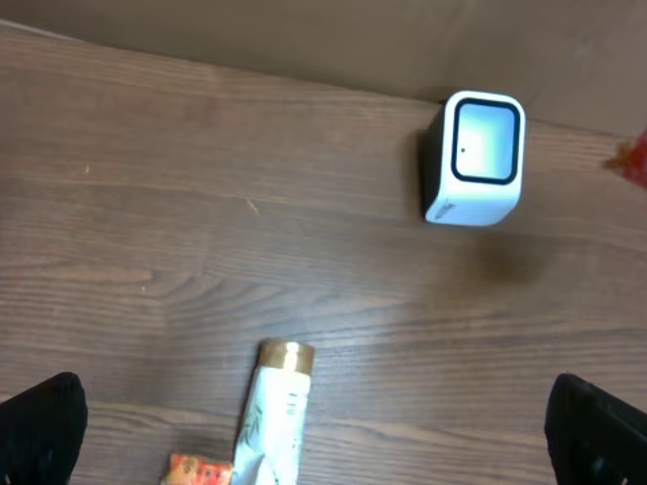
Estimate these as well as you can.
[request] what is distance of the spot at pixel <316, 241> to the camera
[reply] About 46.5 cm.
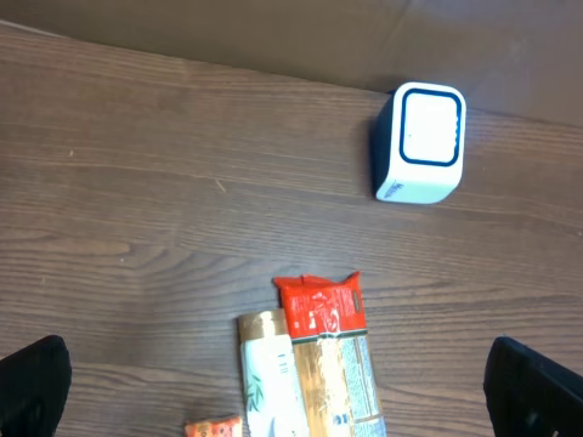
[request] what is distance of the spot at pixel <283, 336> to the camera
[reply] About 38.6 cm.
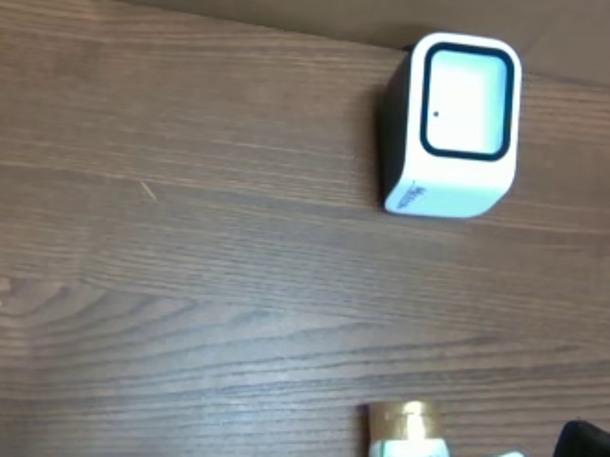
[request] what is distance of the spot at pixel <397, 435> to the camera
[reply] About 42.7 cm.
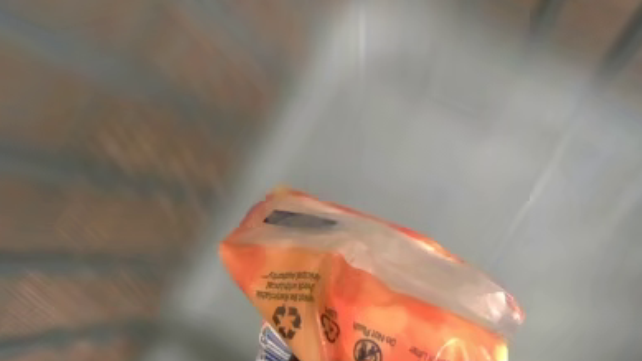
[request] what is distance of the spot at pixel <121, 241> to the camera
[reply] About 23.3 cm.
